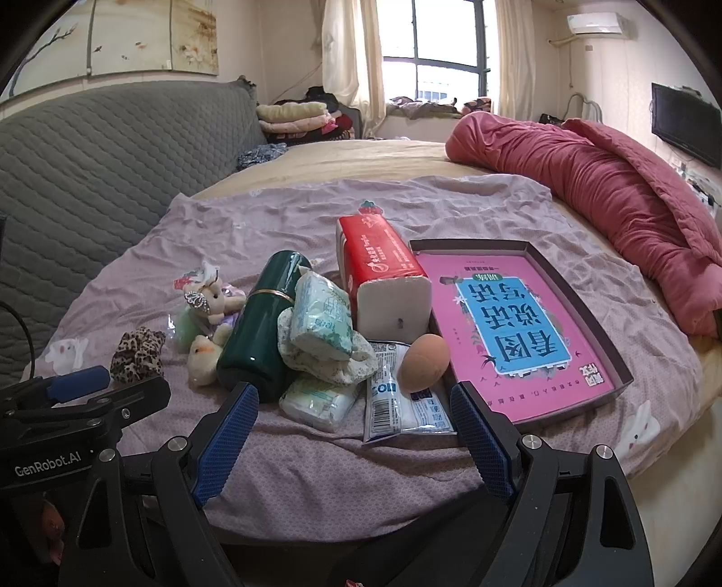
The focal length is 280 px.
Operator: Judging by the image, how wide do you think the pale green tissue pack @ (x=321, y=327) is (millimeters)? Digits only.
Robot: 51
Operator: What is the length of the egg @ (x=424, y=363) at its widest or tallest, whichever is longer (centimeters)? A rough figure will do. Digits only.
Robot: 6
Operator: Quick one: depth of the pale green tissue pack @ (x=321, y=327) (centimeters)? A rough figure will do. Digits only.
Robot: 22
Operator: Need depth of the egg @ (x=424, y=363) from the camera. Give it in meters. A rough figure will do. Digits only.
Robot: 0.23
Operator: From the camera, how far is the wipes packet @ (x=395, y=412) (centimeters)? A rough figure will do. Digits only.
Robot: 22
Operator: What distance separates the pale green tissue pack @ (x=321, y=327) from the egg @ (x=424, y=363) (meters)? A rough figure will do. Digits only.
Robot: 0.09
